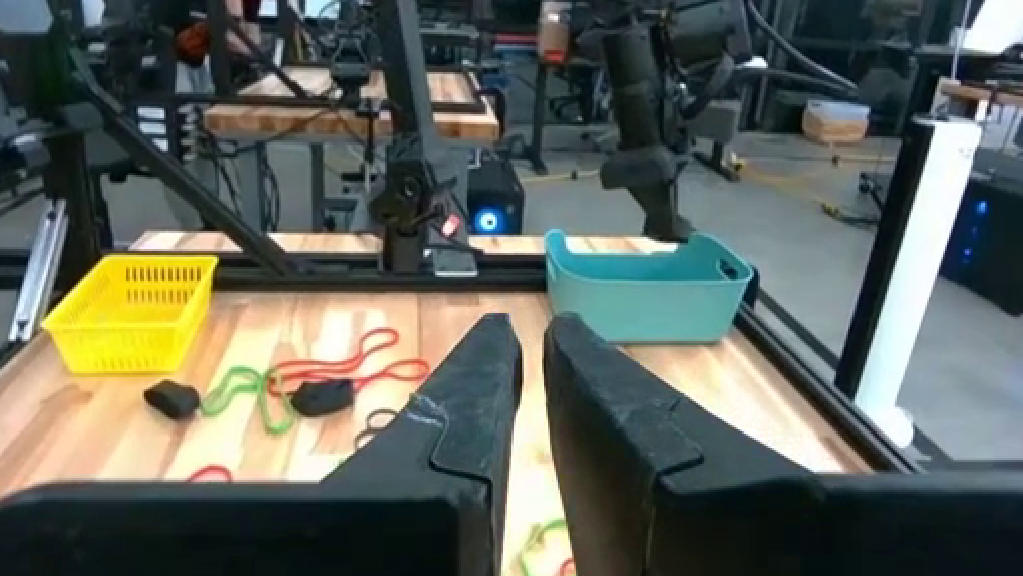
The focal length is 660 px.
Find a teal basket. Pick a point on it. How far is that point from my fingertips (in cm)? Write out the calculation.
Where the fingertips would meet: pixel (539, 345), depth ≈ 10.9 cm
Teal basket: pixel (660, 298), depth ≈ 57.6 cm
Ahead = object depth − fingertip depth = 57.6 − 10.9 = 46.7 cm
Right of the fingertips ≈ 15.2 cm
Down from the fingertips ≈ 3.8 cm
Straight-line distance = √(ahead² + right² + down²) = √(46.7² + 15.2² + 3.8²) = 49.3 cm
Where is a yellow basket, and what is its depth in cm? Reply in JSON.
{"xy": [121, 334], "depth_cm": 50.6}
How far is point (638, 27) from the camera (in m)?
0.551
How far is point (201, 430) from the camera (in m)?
0.472
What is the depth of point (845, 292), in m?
2.386
